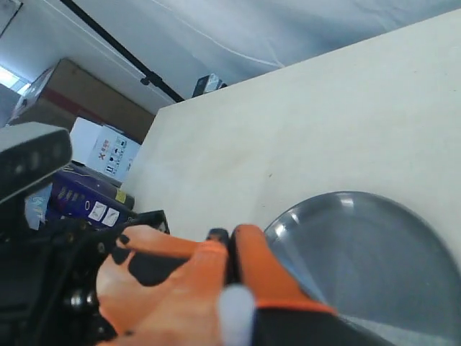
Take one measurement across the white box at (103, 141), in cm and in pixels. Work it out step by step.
Real span: about 20.3 cm
Edges: (92, 168), (110, 127)
Span in the image = sqrt((110 - 92)^2 + (168 - 127)^2) = 45 px
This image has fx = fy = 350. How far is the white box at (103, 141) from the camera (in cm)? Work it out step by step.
Distance = focal length * real span / span in the image = 350 * 20.3 / 45 = 157.9 cm
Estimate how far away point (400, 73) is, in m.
0.477
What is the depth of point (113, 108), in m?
1.813
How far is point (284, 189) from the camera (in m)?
0.518
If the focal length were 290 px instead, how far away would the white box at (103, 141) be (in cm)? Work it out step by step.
Distance = focal length * real span / span in the image = 290 * 20.3 / 45 = 130.8 cm
